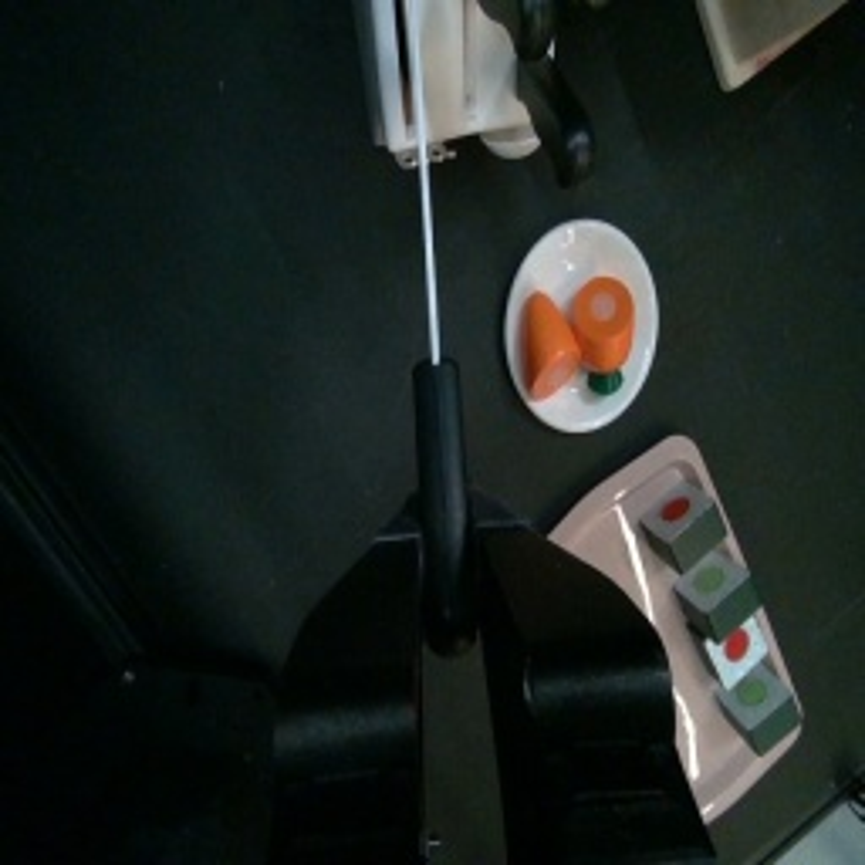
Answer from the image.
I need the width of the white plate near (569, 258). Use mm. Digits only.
96
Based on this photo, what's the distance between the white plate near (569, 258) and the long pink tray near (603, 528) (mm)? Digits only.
134
